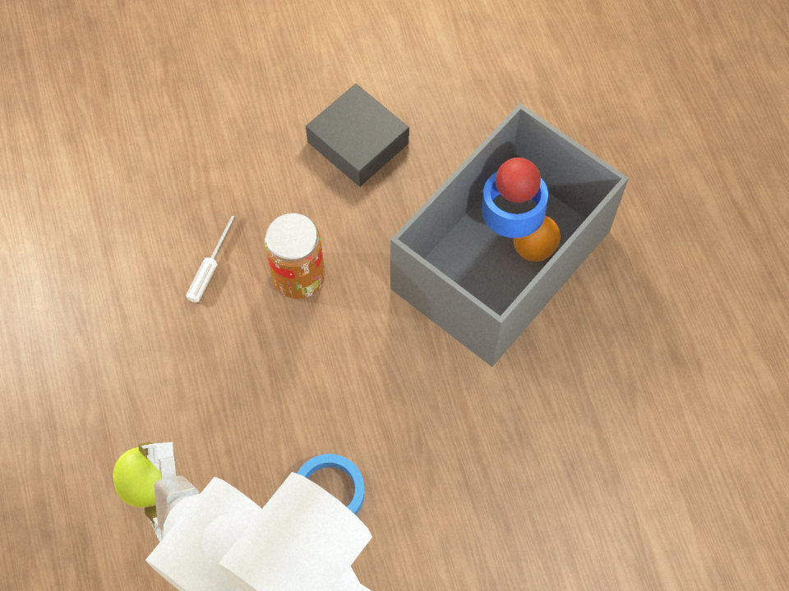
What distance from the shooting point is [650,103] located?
6.603ft

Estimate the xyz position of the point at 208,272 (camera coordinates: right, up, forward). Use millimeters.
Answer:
(-286, 36, 1862)

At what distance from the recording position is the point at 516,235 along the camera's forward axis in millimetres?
1815

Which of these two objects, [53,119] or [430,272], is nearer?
[430,272]

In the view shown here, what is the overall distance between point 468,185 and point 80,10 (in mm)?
772

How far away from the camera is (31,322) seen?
6.068ft

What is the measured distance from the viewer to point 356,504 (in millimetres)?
1709

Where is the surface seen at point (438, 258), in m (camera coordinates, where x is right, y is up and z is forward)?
(0.069, 0.058, 1.891)

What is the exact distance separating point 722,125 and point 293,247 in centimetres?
75.8

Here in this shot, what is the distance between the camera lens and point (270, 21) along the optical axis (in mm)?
2080

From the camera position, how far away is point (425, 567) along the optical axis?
169.7cm

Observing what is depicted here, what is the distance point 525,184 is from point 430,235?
0.170 metres

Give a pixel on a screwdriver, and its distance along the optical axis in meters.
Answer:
(207, 269), 1.861 meters

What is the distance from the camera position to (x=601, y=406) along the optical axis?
179.4 cm

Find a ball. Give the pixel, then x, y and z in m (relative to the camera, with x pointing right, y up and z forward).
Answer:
(518, 180), at (0.180, 0.168, 1.762)

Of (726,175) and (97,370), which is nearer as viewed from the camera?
(97,370)

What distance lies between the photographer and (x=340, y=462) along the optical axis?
5.690 feet

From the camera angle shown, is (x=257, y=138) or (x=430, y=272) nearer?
(x=430, y=272)

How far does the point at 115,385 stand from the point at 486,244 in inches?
23.92
